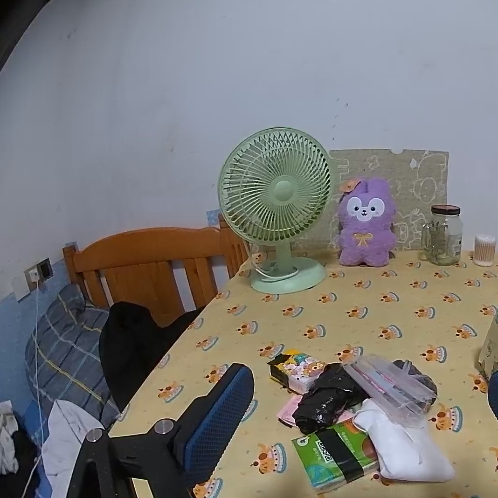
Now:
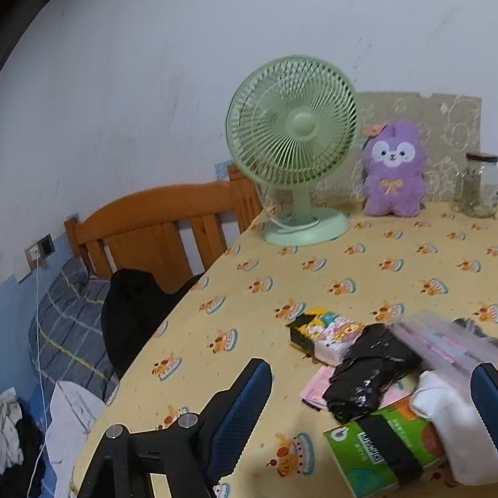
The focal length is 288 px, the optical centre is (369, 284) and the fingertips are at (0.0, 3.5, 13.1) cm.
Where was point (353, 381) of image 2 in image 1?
[314, 404]
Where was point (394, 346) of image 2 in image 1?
[345, 380]
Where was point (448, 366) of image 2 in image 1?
[380, 395]
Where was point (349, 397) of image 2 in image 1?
[311, 416]
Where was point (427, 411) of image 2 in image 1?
[365, 427]
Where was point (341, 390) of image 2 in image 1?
[305, 411]
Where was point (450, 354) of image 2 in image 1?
[382, 387]
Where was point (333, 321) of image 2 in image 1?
[303, 360]
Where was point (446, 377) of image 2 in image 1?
[378, 403]
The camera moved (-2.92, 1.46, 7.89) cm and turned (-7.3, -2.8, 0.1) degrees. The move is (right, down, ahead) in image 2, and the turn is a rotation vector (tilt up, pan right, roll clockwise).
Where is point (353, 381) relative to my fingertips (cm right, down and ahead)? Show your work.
Match in image 1: (314, 404)
Lens distortion: too large to triangulate
Depth by eye ~ 19.8 cm
Right of the camera ~ -1.1 cm
Down from the camera ~ 6.9 cm
From the fingertips = (right, down, depth) - fingertips = (-1.1, 6.9, 19.8) - (0.0, 3.5, 13.1) = (-1.1, 3.4, 6.7) cm
Would closing now pinch that exact spot? no
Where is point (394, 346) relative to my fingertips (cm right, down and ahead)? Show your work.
Match in image 1: (345, 380)
Lens distortion: small
With the camera's turn undone = (345, 380) rotated by (7.3, 2.8, -0.1) degrees = (360, 341)
Parallax in x = 360 - 394 = -34 px
Pixels from centre = 360 - 369 = -9 px
Depth = (focal length * move right - pixels from centre * move ahead) / parallax = (288 * (-2.92) - (-9) * 7.89) / (-34) = (-840.96 - (-71.01)) / (-34) = -769.95 / (-34) = 22.6 cm
Right of the camera = (x - centre x) * depth / focal length = (394 - 369) * 22.6 / 288 = 2.0 cm
Down from the camera = (y - centre y) * depth / focal length = (346 - 284) * 22.6 / 288 = 4.9 cm
From the fingertips = (right, down, depth) - fingertips = (2.0, 4.9, 22.6) - (0.0, 3.5, 13.1) = (2.0, 1.4, 9.5) cm
Would closing now pinch that exact spot? no
